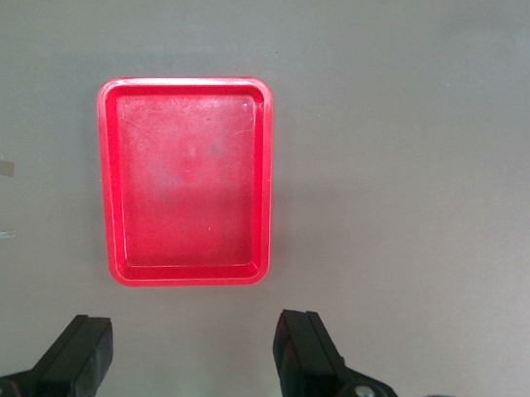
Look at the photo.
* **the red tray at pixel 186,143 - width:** 262 millimeters
